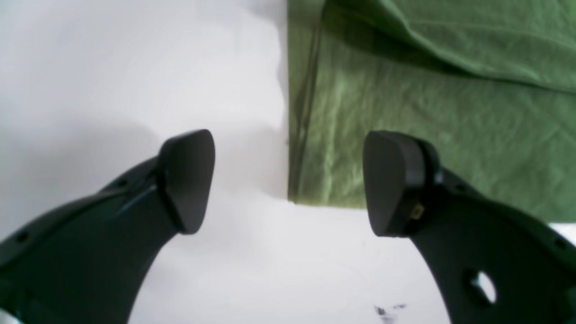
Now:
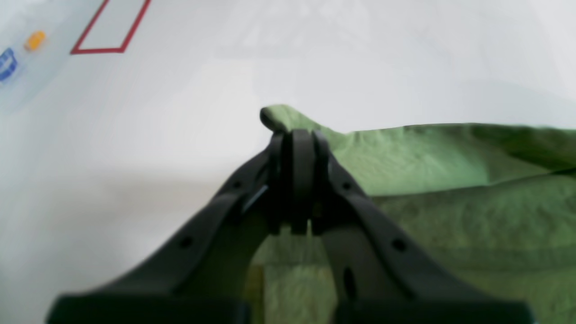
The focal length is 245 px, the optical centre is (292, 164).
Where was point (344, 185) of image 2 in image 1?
on the gripper
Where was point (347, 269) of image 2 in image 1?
on the gripper
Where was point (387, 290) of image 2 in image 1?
on the gripper
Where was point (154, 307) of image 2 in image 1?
on the gripper
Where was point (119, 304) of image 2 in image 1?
on the gripper
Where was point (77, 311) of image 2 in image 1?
on the gripper
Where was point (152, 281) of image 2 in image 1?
on the gripper
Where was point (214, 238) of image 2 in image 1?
on the gripper
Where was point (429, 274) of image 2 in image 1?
on the gripper
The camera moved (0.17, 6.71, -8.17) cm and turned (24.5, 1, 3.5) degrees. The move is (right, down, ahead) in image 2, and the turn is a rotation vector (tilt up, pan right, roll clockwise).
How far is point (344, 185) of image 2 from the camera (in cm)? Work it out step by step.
In image 1: it moves with the camera, so can't triangulate
Depth ≈ 8.8 cm
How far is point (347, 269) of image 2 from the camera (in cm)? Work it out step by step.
In image 1: it moves with the camera, so can't triangulate
Depth ≈ 8.0 cm
